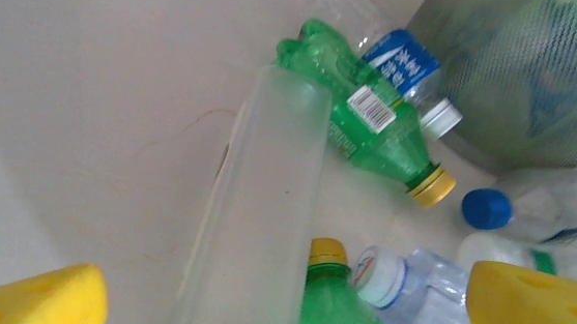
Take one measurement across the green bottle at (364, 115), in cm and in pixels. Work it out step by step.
Actual size ~ 14.9 cm
Edges: (295, 39), (440, 198)
Size in the image = sqrt((440 - 295)**2 + (198 - 39)**2) = 215 px
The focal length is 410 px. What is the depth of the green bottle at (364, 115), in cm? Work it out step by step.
Depth = focal length * actual size / size in the image = 410 * 14.9 / 215 = 28.4 cm
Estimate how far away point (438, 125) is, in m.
0.316
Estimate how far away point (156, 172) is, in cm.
25.5
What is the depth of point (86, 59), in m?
0.281
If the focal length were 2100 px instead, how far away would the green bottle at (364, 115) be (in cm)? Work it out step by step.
Depth = focal length * actual size / size in the image = 2100 * 14.9 / 215 = 145.5 cm
